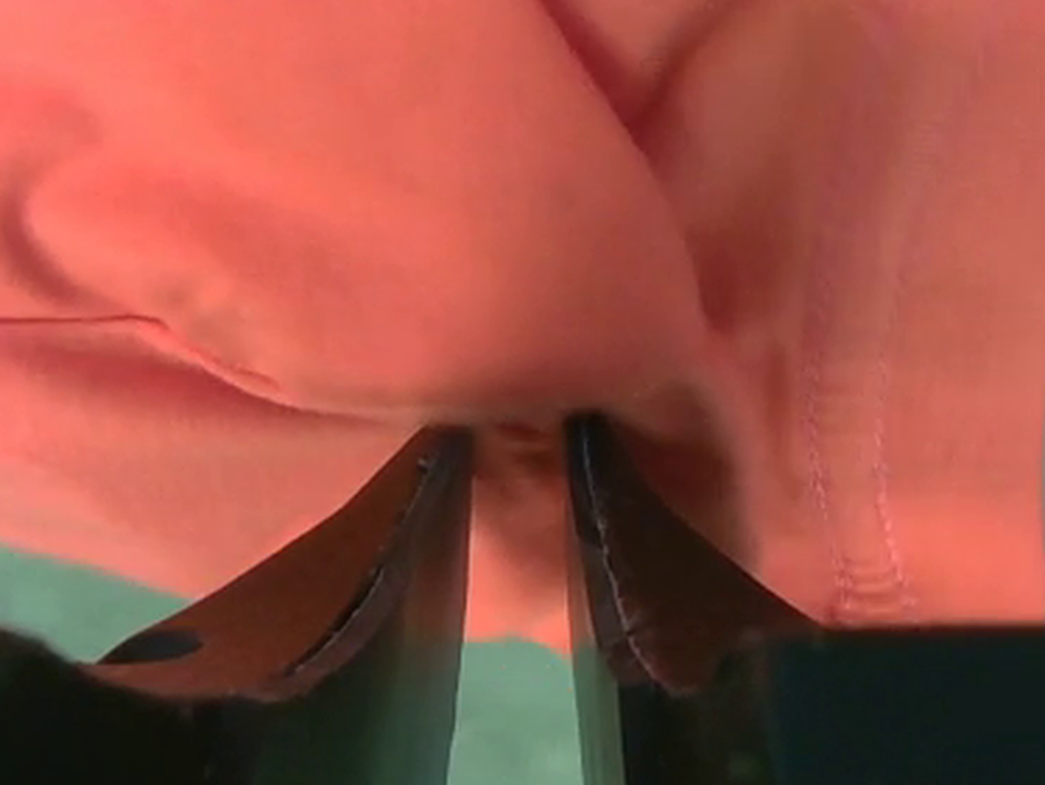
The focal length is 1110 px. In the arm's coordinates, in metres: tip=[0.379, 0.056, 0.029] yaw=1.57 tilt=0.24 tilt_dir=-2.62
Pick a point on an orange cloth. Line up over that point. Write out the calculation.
Orange cloth: pixel (236, 48)
Spot straight below the gripper: (523, 405)
Error right in the picture ≈ -0.035 m
Error up in the picture ≈ 0.049 m
Picture right, in the arm's axes = (cos(yaw), sin(yaw)) = (cos(1.57), sin(1.57)) = (0.001, 1.000)
Picture up, in the arm's axes = (-sin(yaw), cos(yaw)) = (-1.000, 0.001)
Move = error right × picture right + error up × picture up = -0.035 × (0.001, 1.000) + 0.049 × (-1.000, 0.001) = (-0.049, -0.035) m
New position = tip + move = (0.379, 0.056) + (-0.049, -0.035) = (0.330, 0.021) m
Length of the move = √((-0.049)² + (-0.035)²) = 0.060 m
Lined up before the move (within 0.02 m)? 0.060 ≥ 0.02, so no
